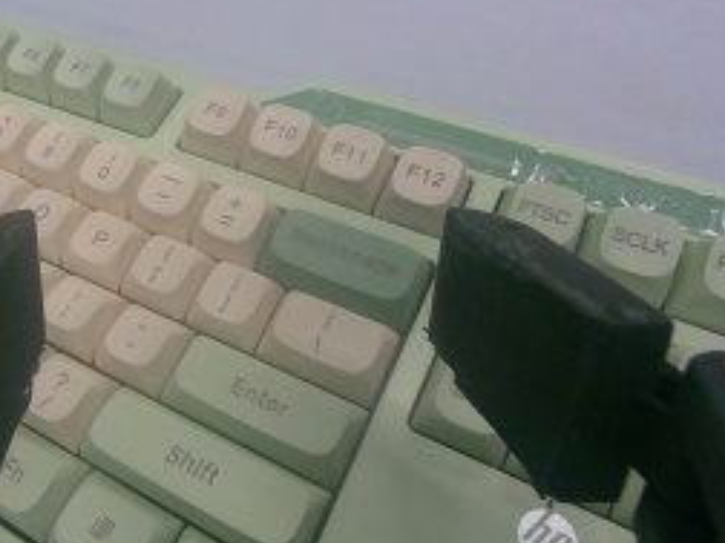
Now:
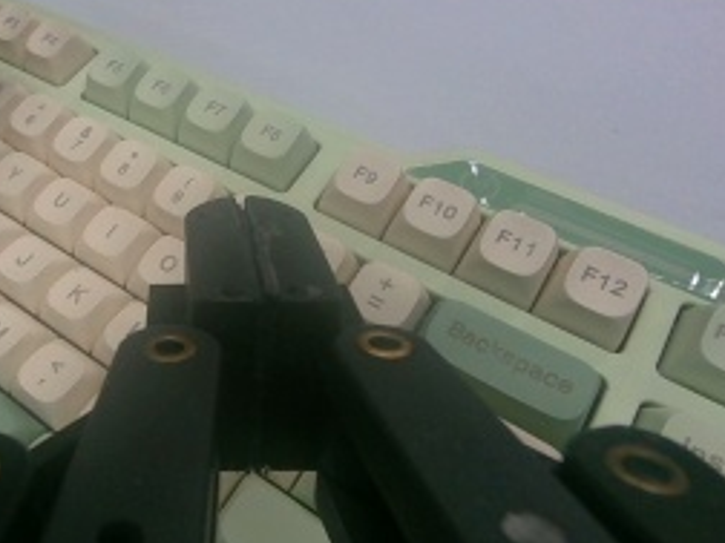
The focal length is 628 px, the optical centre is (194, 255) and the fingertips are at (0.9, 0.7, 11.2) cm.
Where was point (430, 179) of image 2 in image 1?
[273, 106]
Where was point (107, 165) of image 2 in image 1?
out of view
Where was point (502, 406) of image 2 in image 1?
[337, 295]
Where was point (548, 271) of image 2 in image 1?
[383, 175]
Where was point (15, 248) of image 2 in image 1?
out of view
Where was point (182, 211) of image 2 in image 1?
[52, 163]
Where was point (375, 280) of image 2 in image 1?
[225, 201]
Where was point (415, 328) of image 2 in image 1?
[266, 241]
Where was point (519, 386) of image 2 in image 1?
[353, 276]
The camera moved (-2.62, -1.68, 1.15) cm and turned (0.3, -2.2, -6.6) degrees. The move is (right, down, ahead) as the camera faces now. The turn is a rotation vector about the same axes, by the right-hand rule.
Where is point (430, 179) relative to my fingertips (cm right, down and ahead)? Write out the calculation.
Same point in image 1: (273, 106)
Lens distortion: small
Corrected for the turn = (273, 106) rotated by (-0.3, 2.2, 6.6) degrees = (314, 120)
Shift in x = 314 - 430 = -116 px
Pixels from centre = 314 - 194 = 120 px
Depth = (focal length × move right - pixels from centre × move ahead) / shift = (628 × (-2.62) - 120 × 1.15) / (-116) = (-1645.36 - 138) / (-116) = -1783.36 / (-116) = 15.4 cm
Right of the camera = (x - centre x) × depth / focal length = (430 - 194) × 15.4 / 628 = 5.8 cm
Down from the camera = (y - centre y) × depth / focal length = (179 - 255) × 15.4 / 628 = -1.9 cm
Offset = (right, down, depth) - fingertips = (5.8, -1.9, 15.4) - (0.9, 0.7, 11.2) = (4.9, -2.6, 4.2) cm
If I closed now, would that point be between the fingertips? no
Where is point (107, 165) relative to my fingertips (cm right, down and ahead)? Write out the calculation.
Same point in image 1: out of view, so can't triangulate
Depth ≈ 17.4 cm
Right of the camera = (x - centre x) × depth / focal length = (107 - 194) × 17.4 / 628 = -2.4 cm
Down from the camera = (y - centre y) × depth / focal length = (165 - 255) × 17.4 / 628 = -2.5 cm
Offset = (right, down, depth) - fingertips = (-2.4, -2.5, 17.4) - (0.9, 0.7, 11.2) = (-3.3, -3.2, 6.2) cm
If I closed now, would that point be between the fingertips? no
